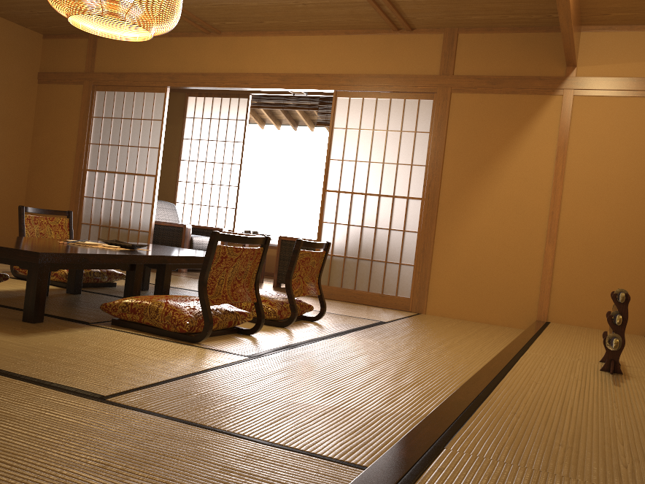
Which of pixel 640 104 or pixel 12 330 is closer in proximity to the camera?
pixel 12 330

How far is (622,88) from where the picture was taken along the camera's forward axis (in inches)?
199

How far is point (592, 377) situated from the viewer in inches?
113

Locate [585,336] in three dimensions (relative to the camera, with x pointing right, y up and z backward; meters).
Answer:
(1.81, -0.65, -4.43)

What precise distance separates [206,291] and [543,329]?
103 inches

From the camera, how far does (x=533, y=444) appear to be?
1.73 meters

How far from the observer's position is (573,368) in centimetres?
305

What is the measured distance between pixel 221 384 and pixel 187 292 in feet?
9.68

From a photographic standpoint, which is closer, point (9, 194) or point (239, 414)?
point (239, 414)

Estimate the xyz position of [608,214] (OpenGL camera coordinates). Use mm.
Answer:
(2255, 219, -5067)

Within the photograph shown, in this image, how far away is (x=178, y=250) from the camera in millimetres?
4713

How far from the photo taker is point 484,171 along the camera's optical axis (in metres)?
5.46

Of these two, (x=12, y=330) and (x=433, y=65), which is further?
(x=433, y=65)

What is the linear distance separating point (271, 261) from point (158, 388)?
5.90m

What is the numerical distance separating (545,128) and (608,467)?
4.13 metres

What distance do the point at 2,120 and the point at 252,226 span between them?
8.35m

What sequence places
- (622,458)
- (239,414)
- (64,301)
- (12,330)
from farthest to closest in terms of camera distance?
(64,301) → (12,330) → (239,414) → (622,458)

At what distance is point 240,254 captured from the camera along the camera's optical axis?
3.26 m

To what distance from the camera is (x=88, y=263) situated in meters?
3.48

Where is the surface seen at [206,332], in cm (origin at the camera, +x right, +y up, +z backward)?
(-55, -43, -307)

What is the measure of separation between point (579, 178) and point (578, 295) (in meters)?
0.94

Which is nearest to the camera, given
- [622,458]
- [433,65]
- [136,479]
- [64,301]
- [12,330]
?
[136,479]

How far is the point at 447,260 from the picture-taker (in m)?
5.56
